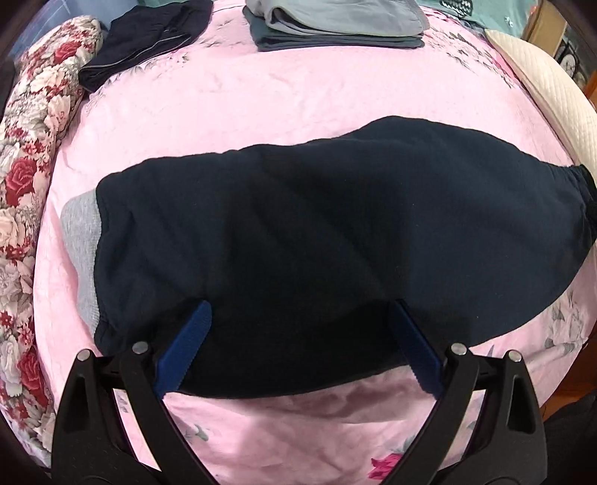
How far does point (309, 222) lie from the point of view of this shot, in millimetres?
~114 mm
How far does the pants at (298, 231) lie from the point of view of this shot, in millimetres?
~113 mm
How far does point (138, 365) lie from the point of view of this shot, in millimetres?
~53 mm
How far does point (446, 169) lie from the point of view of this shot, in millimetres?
~116 mm
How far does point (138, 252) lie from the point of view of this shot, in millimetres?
~101 mm
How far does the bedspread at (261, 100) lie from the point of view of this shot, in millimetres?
~188 mm
